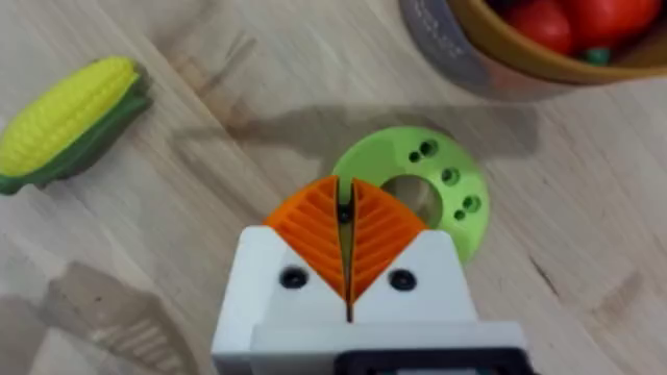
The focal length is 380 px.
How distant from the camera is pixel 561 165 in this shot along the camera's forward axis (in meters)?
0.22

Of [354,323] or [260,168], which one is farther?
[260,168]

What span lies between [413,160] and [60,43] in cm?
20.2

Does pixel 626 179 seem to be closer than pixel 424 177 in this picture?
No

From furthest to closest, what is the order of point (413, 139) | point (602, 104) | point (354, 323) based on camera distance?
point (602, 104), point (413, 139), point (354, 323)

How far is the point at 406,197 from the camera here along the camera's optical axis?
216 mm

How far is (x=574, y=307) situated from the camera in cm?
23.1

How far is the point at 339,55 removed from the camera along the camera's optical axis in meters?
0.21

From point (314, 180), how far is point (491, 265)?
11.7cm

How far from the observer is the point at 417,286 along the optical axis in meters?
0.13

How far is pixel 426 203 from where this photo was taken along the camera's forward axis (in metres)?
0.21

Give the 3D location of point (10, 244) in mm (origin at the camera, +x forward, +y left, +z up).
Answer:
(221, 190, -36)

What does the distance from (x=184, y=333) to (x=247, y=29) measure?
0.18 m

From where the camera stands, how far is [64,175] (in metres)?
0.21

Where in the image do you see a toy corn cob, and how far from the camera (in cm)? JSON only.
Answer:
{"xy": [68, 120], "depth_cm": 18.4}

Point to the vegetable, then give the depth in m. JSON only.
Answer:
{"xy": [438, 176], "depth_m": 0.197}

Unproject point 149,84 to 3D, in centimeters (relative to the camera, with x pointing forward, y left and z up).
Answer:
(21.1, 10.5, 5.4)

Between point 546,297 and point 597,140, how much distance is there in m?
0.10

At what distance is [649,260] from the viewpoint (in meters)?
0.23

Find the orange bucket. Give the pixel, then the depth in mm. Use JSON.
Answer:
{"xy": [520, 46], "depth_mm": 122}
